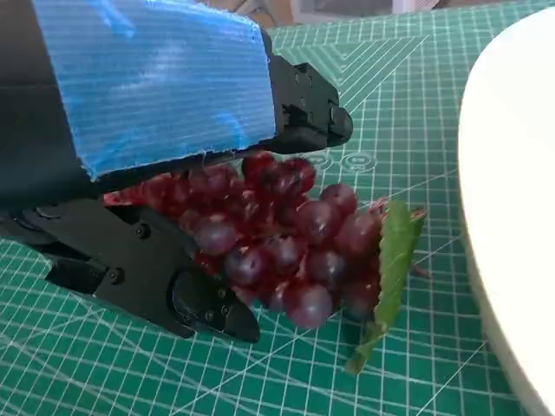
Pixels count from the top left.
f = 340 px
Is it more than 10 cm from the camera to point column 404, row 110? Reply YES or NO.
YES.
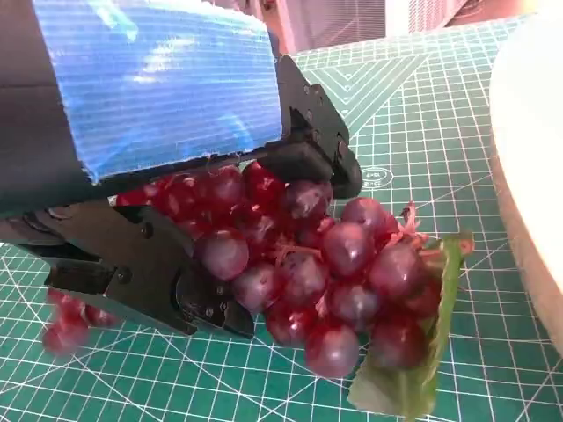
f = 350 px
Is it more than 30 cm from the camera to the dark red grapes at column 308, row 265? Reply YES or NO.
NO.
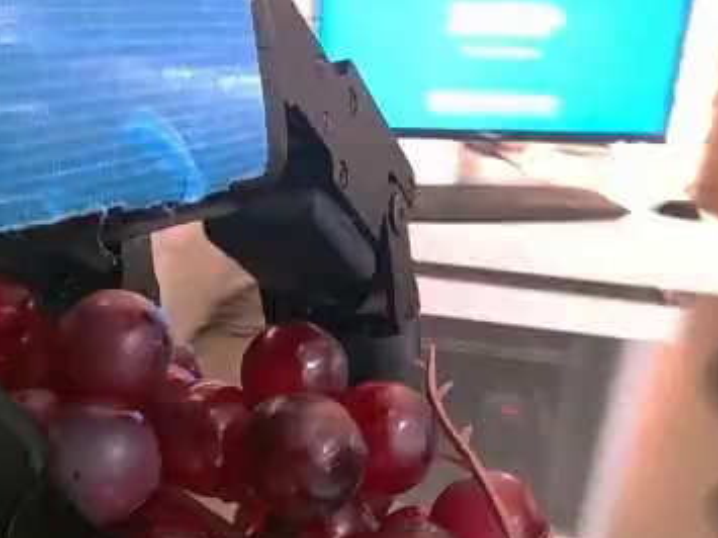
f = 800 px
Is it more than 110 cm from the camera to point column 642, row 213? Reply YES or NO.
YES.
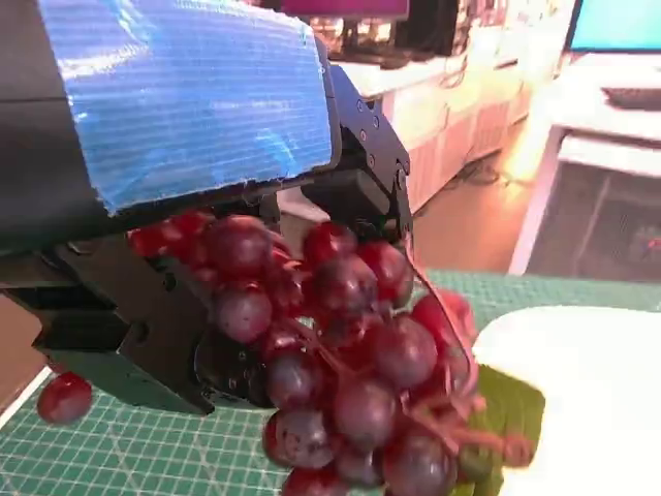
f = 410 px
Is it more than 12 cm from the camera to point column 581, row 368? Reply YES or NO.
YES.
